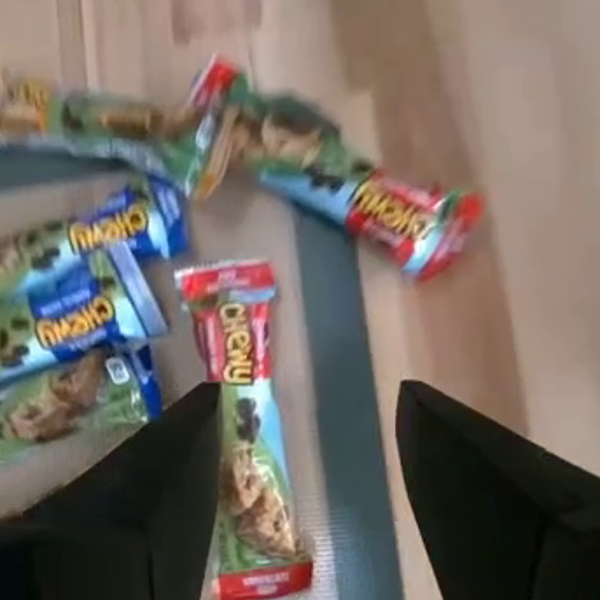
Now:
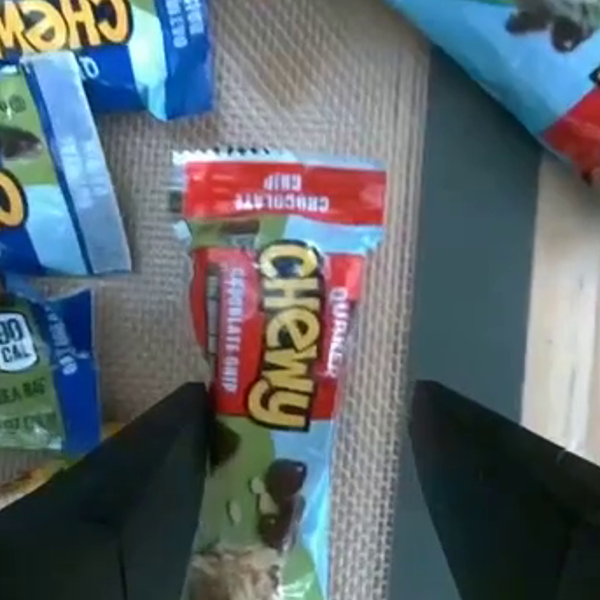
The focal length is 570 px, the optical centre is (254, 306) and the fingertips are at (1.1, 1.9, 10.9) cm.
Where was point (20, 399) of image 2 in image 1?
[125, 397]
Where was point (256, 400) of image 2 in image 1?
[226, 374]
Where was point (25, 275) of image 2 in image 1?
[118, 341]
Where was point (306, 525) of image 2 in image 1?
[264, 430]
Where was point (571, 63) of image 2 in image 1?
[338, 198]
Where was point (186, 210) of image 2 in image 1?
[185, 297]
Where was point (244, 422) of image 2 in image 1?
[223, 385]
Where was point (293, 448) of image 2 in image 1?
[247, 393]
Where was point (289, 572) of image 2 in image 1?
[258, 452]
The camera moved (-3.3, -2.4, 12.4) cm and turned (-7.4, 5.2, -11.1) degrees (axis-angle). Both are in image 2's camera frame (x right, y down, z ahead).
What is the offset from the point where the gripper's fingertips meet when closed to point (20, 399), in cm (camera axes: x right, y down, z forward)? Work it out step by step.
In image 1: (125, 397)
Lens distortion: small
Corrected for the turn = (125, 397) rotated by (7.4, -5.2, 11.1) degrees = (63, 293)
Disparity in y = 293 - 399 = -106 px
Pixels from centre = 293 - 306 = -13 px
Depth = (focal length * move down - pixels from centre * move ahead) / disparity = (570 * (-2.4) - (-13) * 12.4) / (-106) = (-1368 - (-161.2)) / (-106) = -1206.8 / (-106) = 11.4 cm
Right of the camera = (x - centre x) * depth / focal length = (20 - 254) * 11.4 / 570 = -4.7 cm
Down from the camera = (y - centre y) * depth / focal length = (399 - 306) * 11.4 / 570 = 1.9 cm
Offset = (right, down, depth) - fingertips = (-4.7, 1.9, 11.4) - (1.1, 1.9, 10.9) = (-5.8, 0.0, 0.5) cm
Between the fingers? no
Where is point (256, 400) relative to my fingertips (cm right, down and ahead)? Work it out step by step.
In image 1: (226, 374)
Lens distortion: small
Corrected for the turn = (226, 374) rotated by (7.4, -5.2, 11.1) degrees = (169, 289)
Disparity in y = 289 - 400 = -111 px
Pixels from centre = 289 - 306 = -17 px
Depth = (focal length * move down - pixels from centre * move ahead) / disparity = (570 * (-2.4) - (-17) * 12.4) / (-111) = (-1368 - (-210.8)) / (-111) = -1157.2 / (-111) = 10.4 cm
Right of the camera = (x - centre x) * depth / focal length = (256 - 254) * 10.4 / 570 = 0.0 cm
Down from the camera = (y - centre y) * depth / focal length = (400 - 306) * 10.4 / 570 = 1.7 cm
Offset = (right, down, depth) - fingertips = (0.0, 1.7, 10.4) - (1.1, 1.9, 10.9) = (-1.1, -0.2, -0.5) cm
Between the fingers? yes
